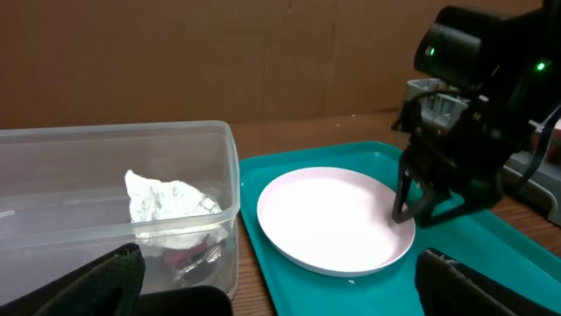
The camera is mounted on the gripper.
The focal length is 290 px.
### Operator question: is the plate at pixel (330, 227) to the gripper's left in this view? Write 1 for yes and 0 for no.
0

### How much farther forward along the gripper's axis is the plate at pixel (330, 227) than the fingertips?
Still 20.2 cm.

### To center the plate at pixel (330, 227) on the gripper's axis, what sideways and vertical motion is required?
Move the gripper 5.9 cm to the right and 15.3 cm down.

